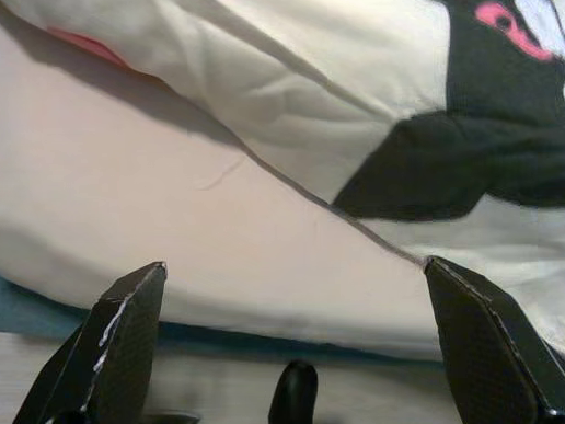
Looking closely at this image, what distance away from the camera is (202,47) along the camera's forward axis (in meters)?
0.193

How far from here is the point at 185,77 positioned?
8.22 inches

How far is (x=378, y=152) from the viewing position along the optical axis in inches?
9.16

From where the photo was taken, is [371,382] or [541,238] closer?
[541,238]

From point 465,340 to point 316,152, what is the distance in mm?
161

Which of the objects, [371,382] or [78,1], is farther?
[371,382]

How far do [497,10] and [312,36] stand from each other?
0.356ft

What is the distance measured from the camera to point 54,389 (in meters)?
0.068

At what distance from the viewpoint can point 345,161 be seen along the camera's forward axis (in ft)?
0.796

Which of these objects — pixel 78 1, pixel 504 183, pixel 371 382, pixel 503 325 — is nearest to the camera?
pixel 503 325

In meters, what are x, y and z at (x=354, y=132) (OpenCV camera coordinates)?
(0.036, -0.040, 0.224)

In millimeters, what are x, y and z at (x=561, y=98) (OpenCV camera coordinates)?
(144, -59, 236)

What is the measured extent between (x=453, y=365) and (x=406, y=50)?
0.155m

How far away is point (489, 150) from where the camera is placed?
0.226 meters

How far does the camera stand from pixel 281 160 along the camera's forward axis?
0.255m

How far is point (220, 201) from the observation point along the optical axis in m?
0.245

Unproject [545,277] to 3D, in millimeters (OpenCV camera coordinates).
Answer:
(164, 41, 286)

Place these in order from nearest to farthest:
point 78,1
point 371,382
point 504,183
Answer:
1. point 78,1
2. point 504,183
3. point 371,382

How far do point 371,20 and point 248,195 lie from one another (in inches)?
4.36

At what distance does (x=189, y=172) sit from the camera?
9.42 inches

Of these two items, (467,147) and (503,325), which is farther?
(467,147)

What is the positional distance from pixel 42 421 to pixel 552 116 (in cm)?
25.2
